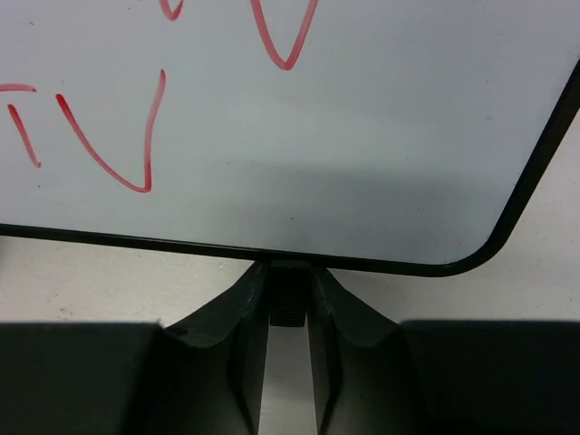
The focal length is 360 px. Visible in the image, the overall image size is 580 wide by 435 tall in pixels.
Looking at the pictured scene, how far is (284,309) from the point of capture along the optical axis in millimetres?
132

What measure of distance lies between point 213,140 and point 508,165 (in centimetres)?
8.8

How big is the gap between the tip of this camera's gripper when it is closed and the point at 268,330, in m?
0.030

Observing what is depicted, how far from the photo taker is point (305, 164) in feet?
0.354

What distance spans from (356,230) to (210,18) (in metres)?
0.075

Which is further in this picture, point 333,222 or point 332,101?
point 333,222

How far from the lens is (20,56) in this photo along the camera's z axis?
9.6cm

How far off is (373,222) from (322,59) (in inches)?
2.10

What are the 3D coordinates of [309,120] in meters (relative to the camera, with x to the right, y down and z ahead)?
(0.006, -0.027, 0.101)

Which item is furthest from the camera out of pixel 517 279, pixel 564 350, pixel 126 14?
pixel 517 279

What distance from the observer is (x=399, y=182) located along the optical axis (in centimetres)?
10.9

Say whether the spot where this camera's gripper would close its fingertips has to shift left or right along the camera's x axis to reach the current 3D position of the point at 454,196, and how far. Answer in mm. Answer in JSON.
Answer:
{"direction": "right", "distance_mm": 55}

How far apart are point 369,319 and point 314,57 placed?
66mm

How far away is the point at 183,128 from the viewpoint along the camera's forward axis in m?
0.104

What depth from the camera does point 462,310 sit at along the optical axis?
148 millimetres

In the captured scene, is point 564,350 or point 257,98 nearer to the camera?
point 564,350

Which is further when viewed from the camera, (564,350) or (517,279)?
(517,279)

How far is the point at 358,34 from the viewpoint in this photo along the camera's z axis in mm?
88

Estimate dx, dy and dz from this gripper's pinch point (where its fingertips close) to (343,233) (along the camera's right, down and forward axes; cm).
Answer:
(2.1, -1.3, -2.9)

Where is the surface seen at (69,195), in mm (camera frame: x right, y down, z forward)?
(-74, -7, 119)

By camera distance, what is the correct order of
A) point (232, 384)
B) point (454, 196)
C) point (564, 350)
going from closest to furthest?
point (564, 350) → point (232, 384) → point (454, 196)

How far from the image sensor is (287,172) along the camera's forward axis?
11.0 cm

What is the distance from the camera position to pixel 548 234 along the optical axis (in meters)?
0.149

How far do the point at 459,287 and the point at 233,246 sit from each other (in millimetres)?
96

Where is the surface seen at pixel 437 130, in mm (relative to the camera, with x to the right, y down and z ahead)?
(42, -24, 100)

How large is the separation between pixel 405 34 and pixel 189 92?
0.058 metres

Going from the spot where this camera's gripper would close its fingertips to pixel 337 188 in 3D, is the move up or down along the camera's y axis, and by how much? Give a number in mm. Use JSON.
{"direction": "up", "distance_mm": 27}
